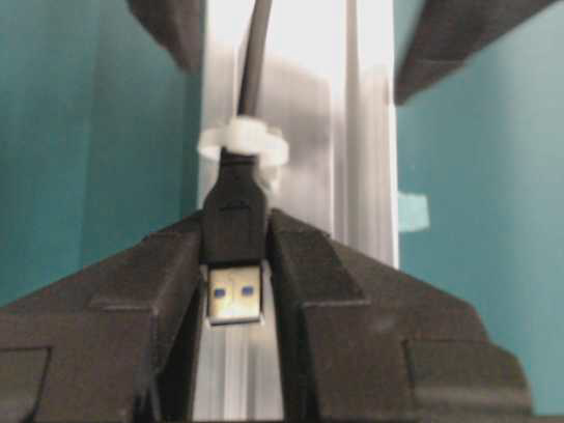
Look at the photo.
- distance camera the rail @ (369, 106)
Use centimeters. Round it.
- 21 centimeters
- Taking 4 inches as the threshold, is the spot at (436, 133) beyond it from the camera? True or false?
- true
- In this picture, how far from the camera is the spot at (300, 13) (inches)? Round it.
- 9 inches
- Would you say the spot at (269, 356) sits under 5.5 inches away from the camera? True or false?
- false
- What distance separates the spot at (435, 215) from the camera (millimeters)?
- 221 millimeters
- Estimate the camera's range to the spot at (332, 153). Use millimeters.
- 206 millimeters
